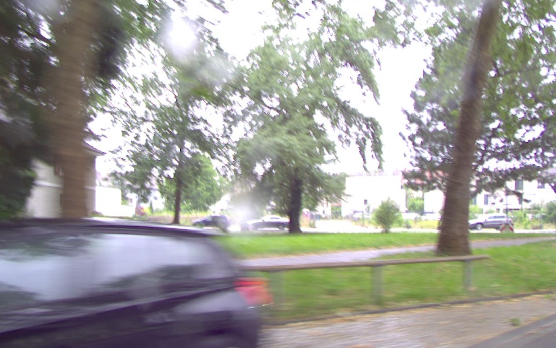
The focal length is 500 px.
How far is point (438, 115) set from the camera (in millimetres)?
29333

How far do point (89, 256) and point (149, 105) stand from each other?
36.8 meters

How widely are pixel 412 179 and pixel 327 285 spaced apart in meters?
23.4

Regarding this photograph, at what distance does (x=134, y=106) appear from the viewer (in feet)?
151

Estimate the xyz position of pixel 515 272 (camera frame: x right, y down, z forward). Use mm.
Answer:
(4858, 1970, 10778)

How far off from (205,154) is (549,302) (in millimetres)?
35944

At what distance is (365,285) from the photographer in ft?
28.5

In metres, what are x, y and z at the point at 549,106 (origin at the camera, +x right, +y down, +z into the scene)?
(13.07, -3.09, 26.12)

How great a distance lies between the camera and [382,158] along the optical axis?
40470mm

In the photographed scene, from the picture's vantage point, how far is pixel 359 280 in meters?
9.35

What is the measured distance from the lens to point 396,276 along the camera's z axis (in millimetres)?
10071

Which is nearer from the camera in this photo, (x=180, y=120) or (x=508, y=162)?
(x=508, y=162)

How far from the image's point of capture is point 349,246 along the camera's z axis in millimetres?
17404

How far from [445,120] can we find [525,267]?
17.6m

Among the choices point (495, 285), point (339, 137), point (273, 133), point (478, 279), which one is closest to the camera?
point (495, 285)

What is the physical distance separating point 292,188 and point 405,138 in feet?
29.3

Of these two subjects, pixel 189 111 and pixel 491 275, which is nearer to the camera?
pixel 491 275

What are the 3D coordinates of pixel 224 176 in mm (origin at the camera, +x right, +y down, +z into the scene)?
(-4301, 206, 39650)

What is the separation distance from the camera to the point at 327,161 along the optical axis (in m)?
33.9

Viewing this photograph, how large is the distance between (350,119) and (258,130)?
45.0 ft

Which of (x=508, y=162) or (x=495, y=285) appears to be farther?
(x=508, y=162)

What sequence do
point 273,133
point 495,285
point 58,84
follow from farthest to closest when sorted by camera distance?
point 273,133
point 495,285
point 58,84

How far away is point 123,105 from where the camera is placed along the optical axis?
40.8 m
